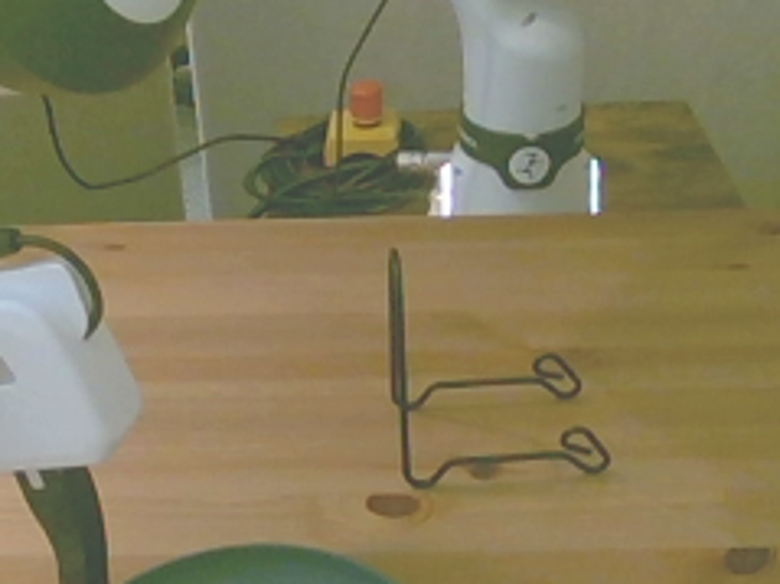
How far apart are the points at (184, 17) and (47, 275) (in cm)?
10.8
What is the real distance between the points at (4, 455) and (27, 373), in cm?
4.3
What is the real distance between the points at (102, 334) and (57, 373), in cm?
2.9
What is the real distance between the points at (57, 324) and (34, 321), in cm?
0.9
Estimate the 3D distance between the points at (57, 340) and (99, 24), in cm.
11.4
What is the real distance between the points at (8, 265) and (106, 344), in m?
0.05
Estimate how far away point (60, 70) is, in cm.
45.0
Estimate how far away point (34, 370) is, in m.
0.47
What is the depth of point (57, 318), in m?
0.47
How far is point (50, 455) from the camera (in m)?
0.49
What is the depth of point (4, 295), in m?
0.46
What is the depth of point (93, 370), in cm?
48.0
